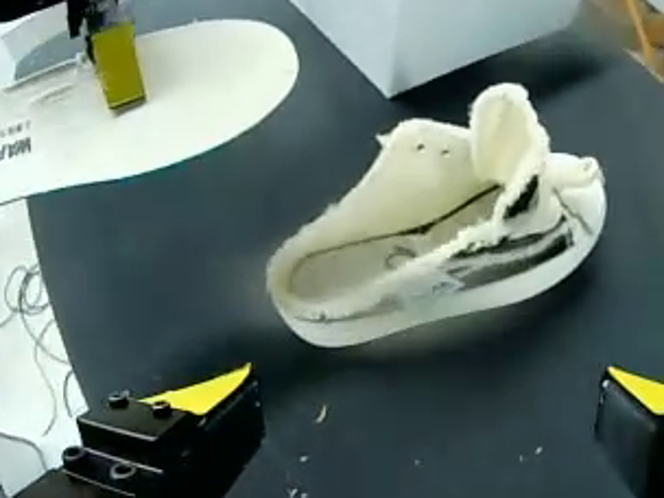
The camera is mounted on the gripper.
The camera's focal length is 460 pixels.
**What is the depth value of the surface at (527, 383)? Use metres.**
0.294 metres

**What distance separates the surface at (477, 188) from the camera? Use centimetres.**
32.8 centimetres

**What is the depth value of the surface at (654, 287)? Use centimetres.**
31.8 centimetres

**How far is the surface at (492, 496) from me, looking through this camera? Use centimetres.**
26.0 centimetres

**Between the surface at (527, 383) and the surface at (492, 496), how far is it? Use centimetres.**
8.5 centimetres

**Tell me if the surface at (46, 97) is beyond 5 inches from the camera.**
Yes

